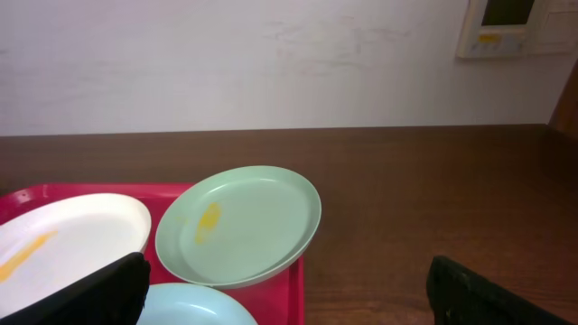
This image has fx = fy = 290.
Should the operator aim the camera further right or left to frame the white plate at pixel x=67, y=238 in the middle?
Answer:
left
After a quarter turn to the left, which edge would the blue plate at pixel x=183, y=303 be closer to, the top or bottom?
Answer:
bottom
